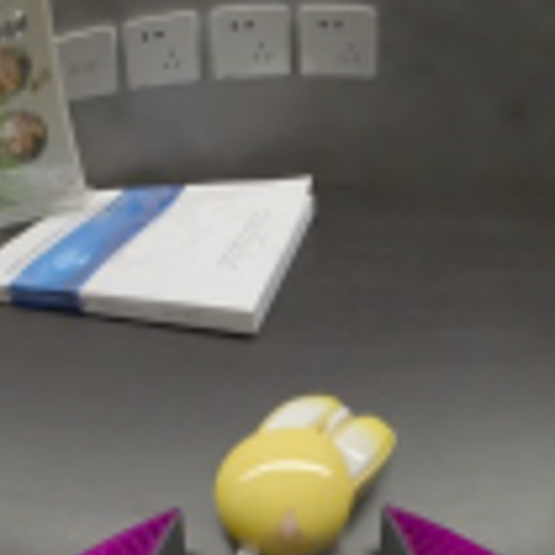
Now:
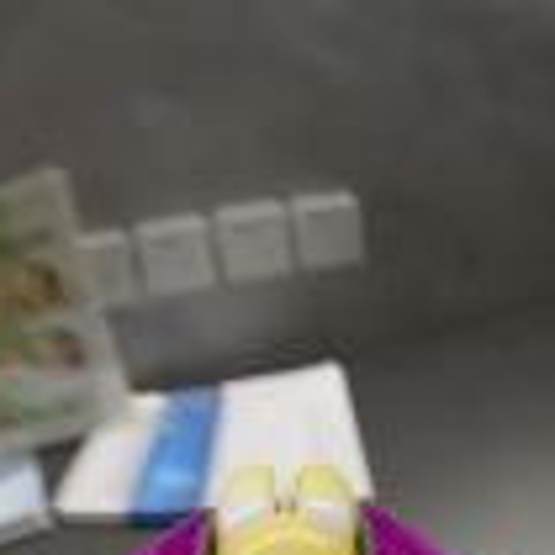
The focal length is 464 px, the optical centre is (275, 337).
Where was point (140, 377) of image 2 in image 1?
[111, 174]
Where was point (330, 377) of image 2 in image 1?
[295, 190]
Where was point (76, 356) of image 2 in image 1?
[38, 141]
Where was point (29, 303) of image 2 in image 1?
[1, 89]
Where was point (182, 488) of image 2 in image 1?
[71, 268]
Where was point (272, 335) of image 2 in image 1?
[259, 146]
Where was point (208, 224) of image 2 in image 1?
[200, 17]
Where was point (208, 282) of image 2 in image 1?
[192, 77]
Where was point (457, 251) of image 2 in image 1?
[500, 99]
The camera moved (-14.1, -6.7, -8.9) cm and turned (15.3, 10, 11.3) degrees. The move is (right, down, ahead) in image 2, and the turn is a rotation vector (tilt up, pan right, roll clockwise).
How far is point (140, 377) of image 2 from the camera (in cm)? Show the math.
In image 1: (111, 174)
Lens distortion: too large to triangulate
Estimated depth ≈ 61.9 cm
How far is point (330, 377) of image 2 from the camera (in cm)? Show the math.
In image 1: (295, 190)
Lens distortion: small
Corrected for the turn = (295, 190) rotated by (-15.3, -10, -11.3) degrees = (198, 324)
Disparity in x = 198 − 330 = -132 px
Pixels from centre = 198 − 275 = -77 px
Depth = (focal length × move right − pixels from centre × move ahead) / disparity = (464 × (-14.1) − (-77) × (-8.9)) / (-132) = (-6542.4 − 685.3) / (-132) = -7227.7 / (-132) = 54.8 cm
